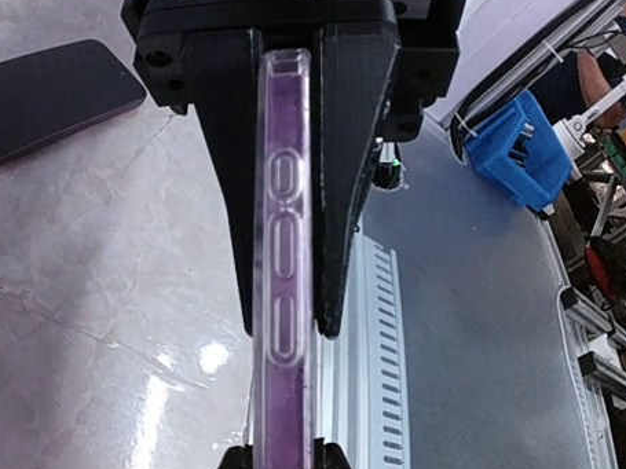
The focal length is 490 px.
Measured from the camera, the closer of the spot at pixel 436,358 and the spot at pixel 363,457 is the spot at pixel 363,457.
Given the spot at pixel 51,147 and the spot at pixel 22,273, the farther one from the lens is the spot at pixel 51,147.
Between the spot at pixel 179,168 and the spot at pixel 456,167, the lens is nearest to the spot at pixel 179,168.
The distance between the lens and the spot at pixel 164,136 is 0.331 m.
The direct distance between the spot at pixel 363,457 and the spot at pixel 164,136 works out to 0.256 m.
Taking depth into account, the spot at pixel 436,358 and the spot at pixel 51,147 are 0.330 m apart.
